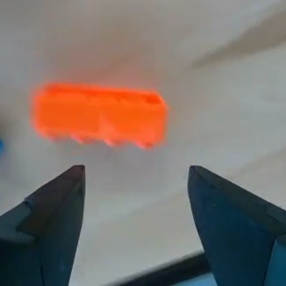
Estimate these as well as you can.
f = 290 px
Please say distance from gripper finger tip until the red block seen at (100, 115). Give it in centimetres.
3.9 cm

